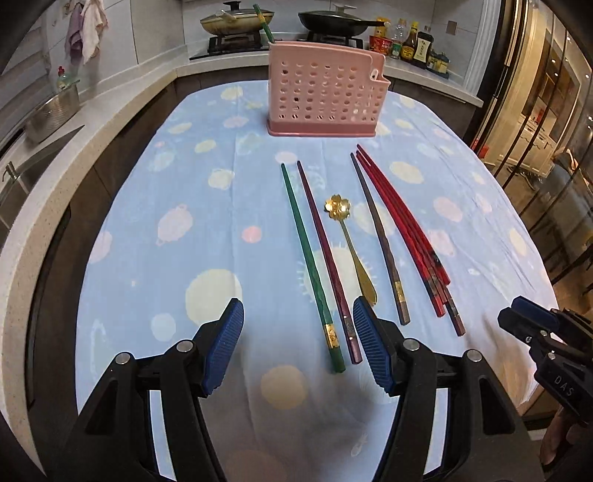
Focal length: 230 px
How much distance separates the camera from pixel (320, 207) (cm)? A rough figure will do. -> About 24 cm.
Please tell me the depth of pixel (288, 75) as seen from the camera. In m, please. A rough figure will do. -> Around 0.25 m.
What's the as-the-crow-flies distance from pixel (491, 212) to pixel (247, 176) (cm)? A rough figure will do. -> approx 38 cm
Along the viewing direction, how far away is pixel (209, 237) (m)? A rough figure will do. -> Looks like 0.21 m.
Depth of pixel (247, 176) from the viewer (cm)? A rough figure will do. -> That's 26 cm.
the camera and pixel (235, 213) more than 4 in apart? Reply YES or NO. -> YES
